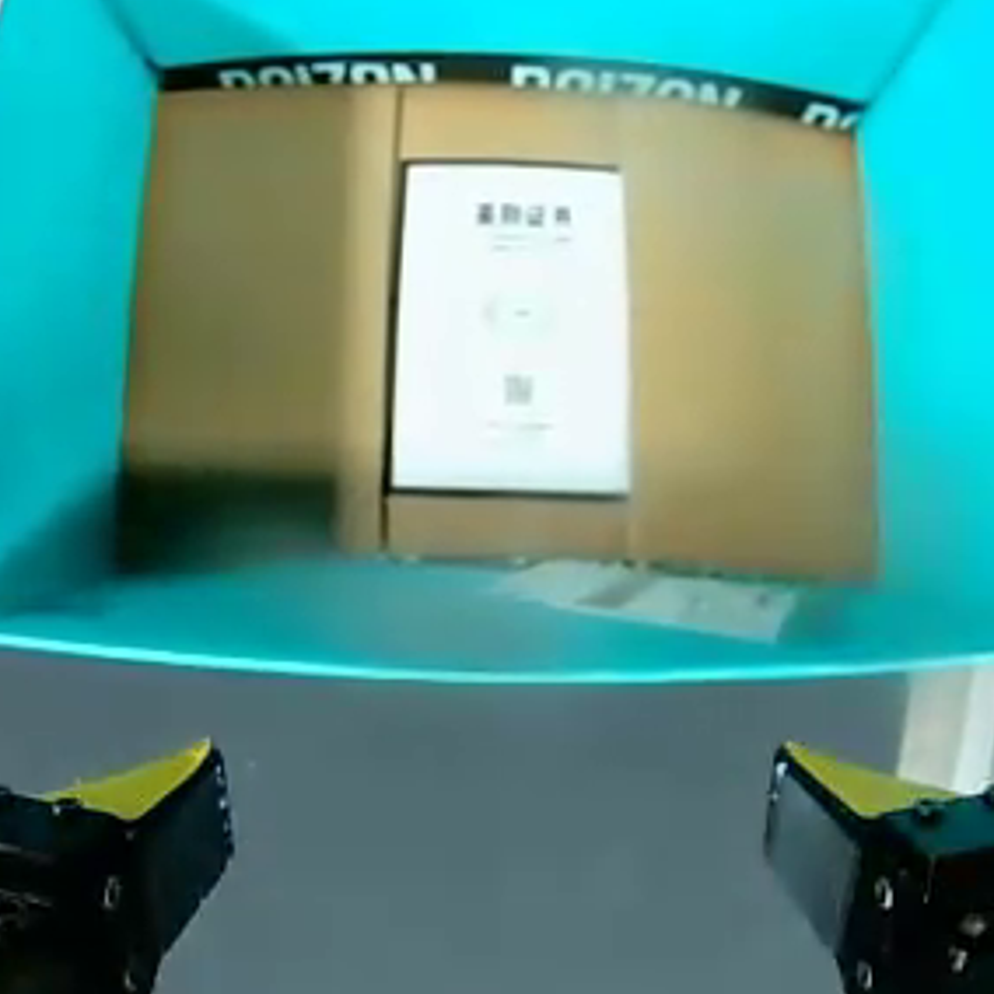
**Exceeds 15 centimetres in width: the white label at pixel (512, 355)? Format: JSON**
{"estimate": false}

**How far off is the white label at pixel (512, 355) from whoever took this picture? Measure in cm. Format: JSON**
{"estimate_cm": 34.6}

